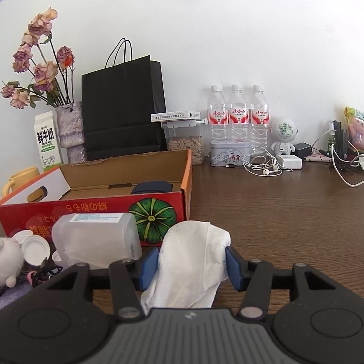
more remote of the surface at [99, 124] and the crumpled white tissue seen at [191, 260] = The surface at [99, 124]
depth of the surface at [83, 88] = 57.0cm
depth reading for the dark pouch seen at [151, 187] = 35.0cm
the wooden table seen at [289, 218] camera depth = 27.4cm
